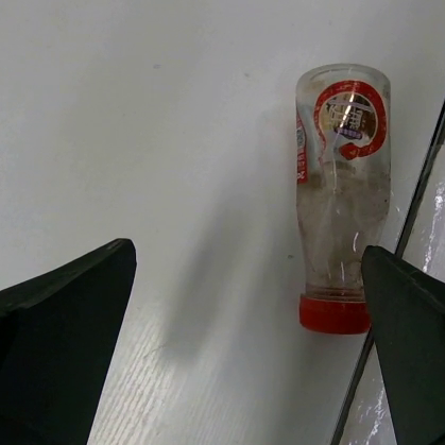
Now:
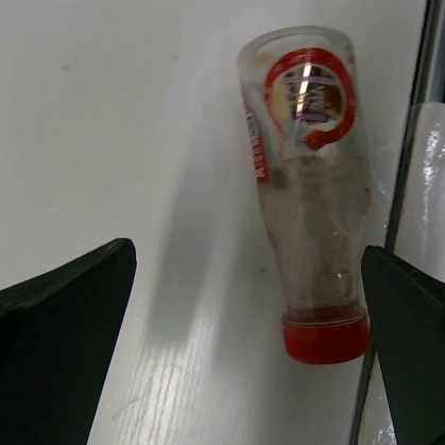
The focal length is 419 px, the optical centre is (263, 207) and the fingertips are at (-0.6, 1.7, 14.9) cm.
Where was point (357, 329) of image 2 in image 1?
[361, 309]
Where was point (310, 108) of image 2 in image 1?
[349, 126]
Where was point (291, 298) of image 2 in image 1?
[310, 277]
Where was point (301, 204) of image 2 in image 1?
[330, 198]
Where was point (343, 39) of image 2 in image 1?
[383, 79]
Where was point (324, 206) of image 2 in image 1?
[349, 203]
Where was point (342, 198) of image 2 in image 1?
[365, 202]
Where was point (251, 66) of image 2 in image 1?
[307, 89]
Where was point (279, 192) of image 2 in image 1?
[314, 192]
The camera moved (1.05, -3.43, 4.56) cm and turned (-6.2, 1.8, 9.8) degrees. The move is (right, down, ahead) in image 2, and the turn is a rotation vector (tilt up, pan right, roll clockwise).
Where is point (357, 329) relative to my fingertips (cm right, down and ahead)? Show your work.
Match in image 1: (361, 309)
Lens distortion: small
Corrected for the turn = (361, 309) rotated by (6.2, -1.8, -9.8) degrees = (357, 245)
Shift in y = 245 - 329 = -84 px
Pixels from centre = 245 - 207 = 38 px
Depth = (focal length * move down - pixels from centre * move ahead) / shift = (419 * (-3.43) - 38 * 4.56) / (-84) = (-1437.17 - 173.28) / (-84) = -1610.45 / (-84) = 19.2 cm
Right of the camera = (x - centre x) * depth / focal length = (357 - 263) * 19.2 / 419 = 4.3 cm
Down from the camera = (y - centre y) * depth / focal length = (329 - 207) * 19.2 / 419 = 5.6 cm
From the fingertips = (right, down, depth) - fingertips = (4.3, 5.6, 19.2) - (-0.6, 1.7, 14.9) = (4.9, 3.9, 4.3) cm
Between the fingers? no
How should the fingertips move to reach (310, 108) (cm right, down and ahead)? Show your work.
Match in image 1: (349, 126)
Lens distortion: small
Corrected for the turn = (349, 126) rotated by (6.2, -1.8, -9.8) degrees = (318, 66)
Shift in y = 66 - 108 = -42 px
Pixels from centre = 66 - 207 = -141 px
Depth = (focal length * move down - pixels from centre * move ahead) / shift = (419 * (-3.43) - (-141) * 4.56) / (-42) = (-1437.17 - (-642.96)) / (-42) = -794.21 / (-42) = 18.9 cm
Right of the camera = (x - centre x) * depth / focal length = (310 - 263) * 18.9 / 419 = 2.1 cm
Down from the camera = (y - centre y) * depth / focal length = (108 - 207) * 18.9 / 419 = -4.5 cm
From the fingertips = (right, down, depth) - fingertips = (2.1, -4.5, 18.9) - (-0.6, 1.7, 14.9) = (2.7, -6.2, 4.0) cm
Between the fingers? no
